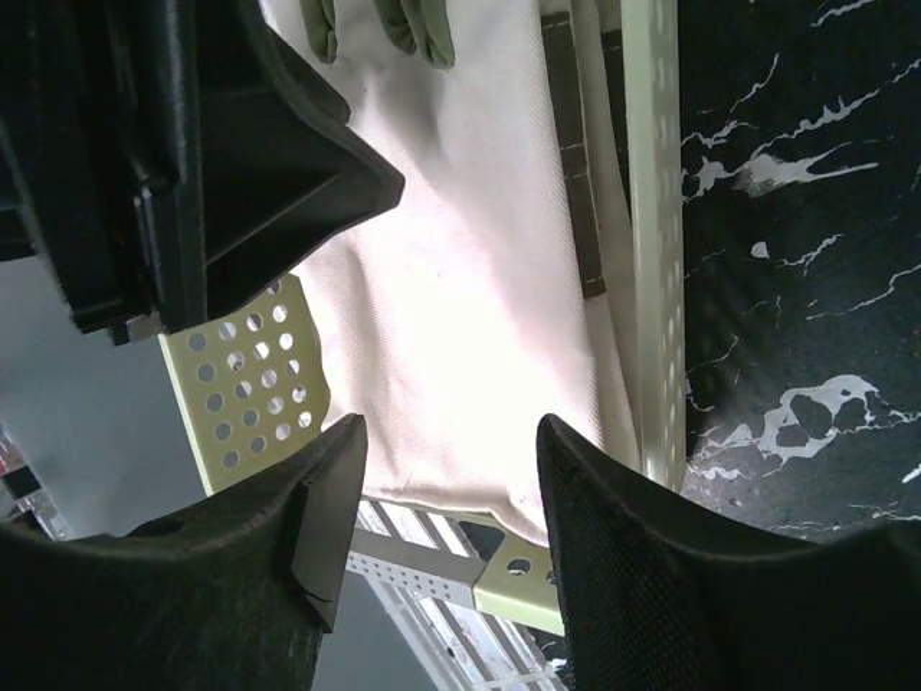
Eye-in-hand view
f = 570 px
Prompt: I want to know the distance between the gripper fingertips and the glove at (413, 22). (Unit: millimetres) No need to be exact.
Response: 110 mm

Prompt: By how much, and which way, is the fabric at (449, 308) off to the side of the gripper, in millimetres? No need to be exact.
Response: 2 mm to the left

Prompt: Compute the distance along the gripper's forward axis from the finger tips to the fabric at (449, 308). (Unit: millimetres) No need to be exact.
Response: 60 mm

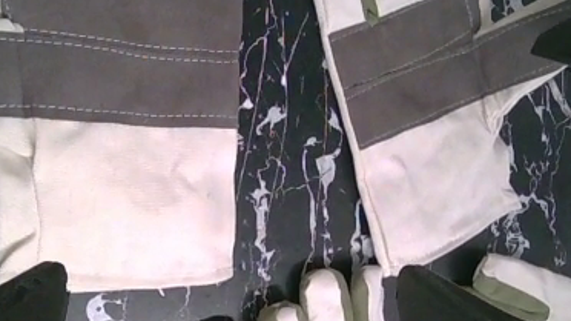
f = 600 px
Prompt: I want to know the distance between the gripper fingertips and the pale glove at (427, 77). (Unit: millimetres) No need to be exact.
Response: 287 mm

